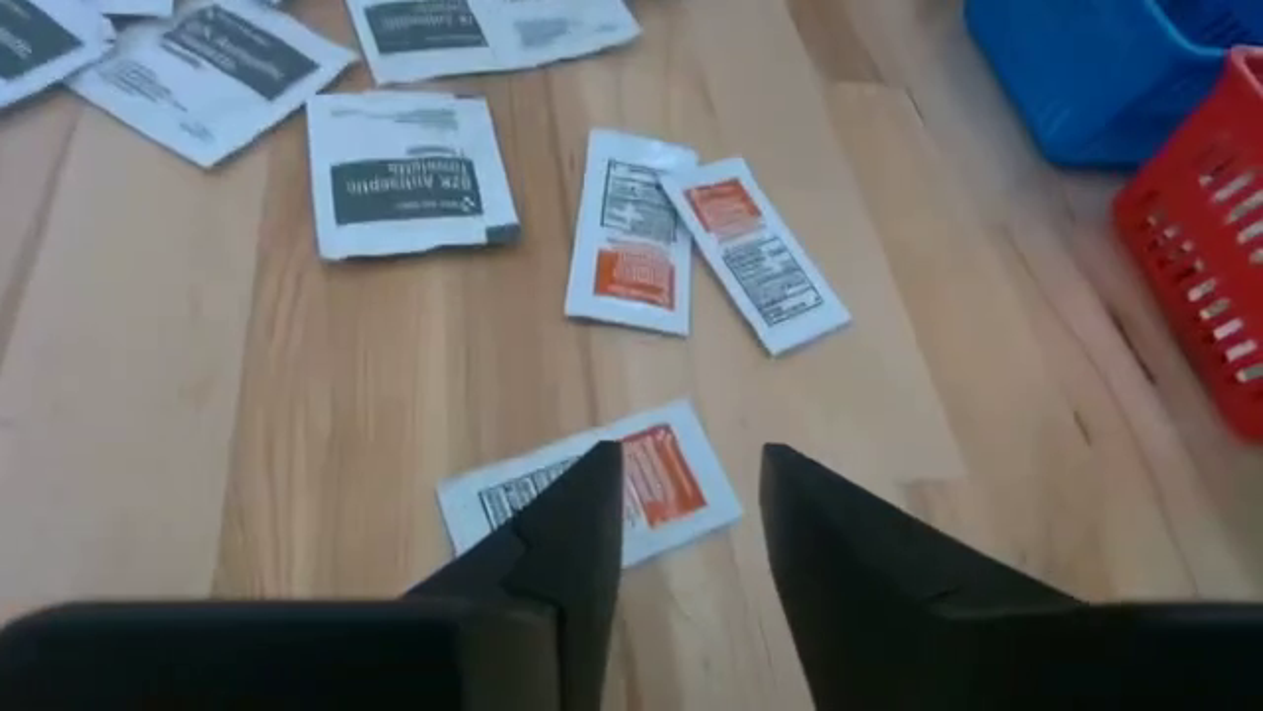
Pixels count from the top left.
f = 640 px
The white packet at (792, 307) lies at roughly 18.1 cm from the camera.
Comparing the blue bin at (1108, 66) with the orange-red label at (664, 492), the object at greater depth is the blue bin.
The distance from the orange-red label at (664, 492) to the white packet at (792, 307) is 6.8 cm.
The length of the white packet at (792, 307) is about 6.3 cm.
